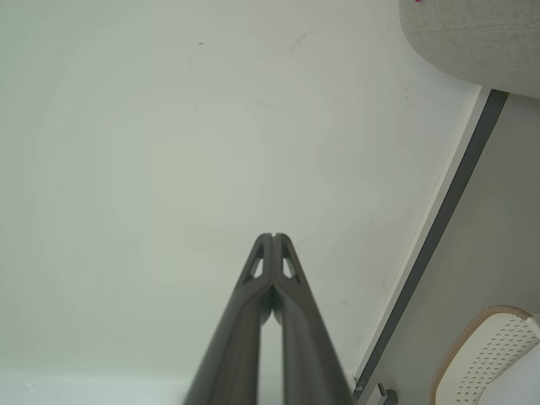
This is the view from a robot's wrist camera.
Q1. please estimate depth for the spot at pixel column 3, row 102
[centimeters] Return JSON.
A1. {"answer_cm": 50.3}

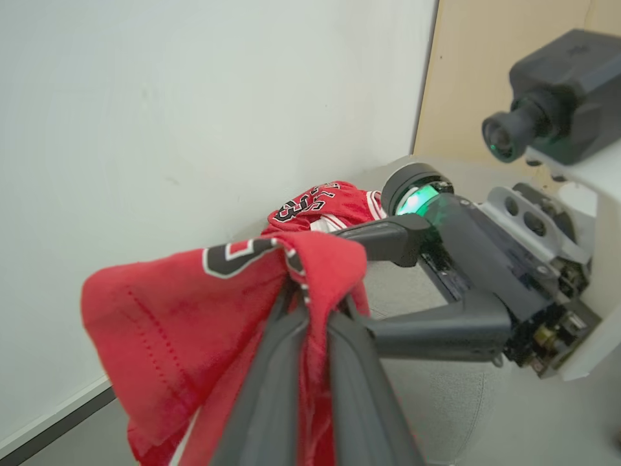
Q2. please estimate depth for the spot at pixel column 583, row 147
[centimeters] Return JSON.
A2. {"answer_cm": 10.5}

